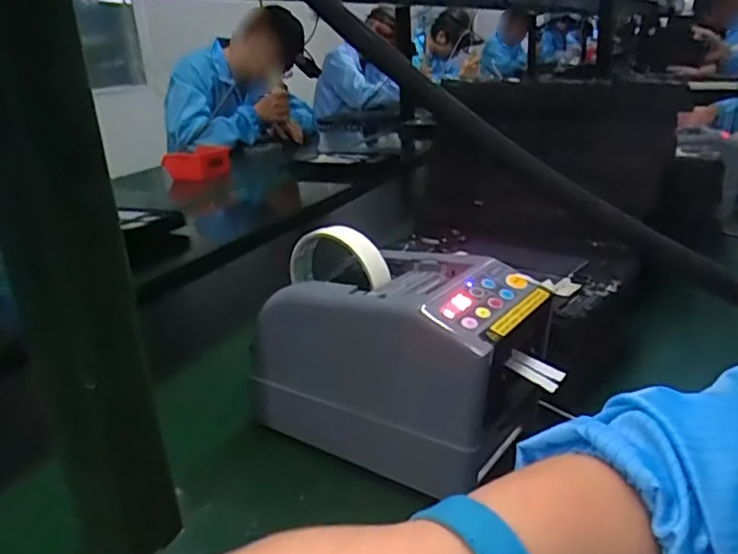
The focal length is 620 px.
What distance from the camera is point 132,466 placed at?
1.095 feet

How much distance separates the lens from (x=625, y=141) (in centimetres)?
65.5

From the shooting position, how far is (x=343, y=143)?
251.0cm

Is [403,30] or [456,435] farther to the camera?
[403,30]

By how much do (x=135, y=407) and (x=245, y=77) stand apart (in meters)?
1.93

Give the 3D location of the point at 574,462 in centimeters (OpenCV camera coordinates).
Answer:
(8.5, 7.6, 25.4)

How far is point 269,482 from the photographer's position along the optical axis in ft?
1.40

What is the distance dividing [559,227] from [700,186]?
23.1 centimetres

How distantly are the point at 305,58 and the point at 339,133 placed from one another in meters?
0.53

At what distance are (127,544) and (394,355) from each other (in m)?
0.19

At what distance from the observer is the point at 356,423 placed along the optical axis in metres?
0.42

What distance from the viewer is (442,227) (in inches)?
27.40

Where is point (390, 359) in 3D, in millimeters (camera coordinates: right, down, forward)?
(14, 51, 382)

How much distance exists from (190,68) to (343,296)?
66.52 inches

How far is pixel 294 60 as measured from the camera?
200.7 centimetres

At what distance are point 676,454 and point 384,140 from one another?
2215 mm

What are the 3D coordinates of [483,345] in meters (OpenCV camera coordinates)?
(0.064, 0.038, 0.345)

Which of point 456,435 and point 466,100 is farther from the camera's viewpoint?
point 466,100

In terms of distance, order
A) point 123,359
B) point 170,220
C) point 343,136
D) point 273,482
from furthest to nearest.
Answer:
point 343,136 > point 170,220 > point 273,482 > point 123,359

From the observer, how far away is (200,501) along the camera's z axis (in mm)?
419

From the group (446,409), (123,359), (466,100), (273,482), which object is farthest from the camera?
(466,100)

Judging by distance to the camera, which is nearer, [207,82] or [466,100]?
[466,100]

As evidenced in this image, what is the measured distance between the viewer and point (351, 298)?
392mm
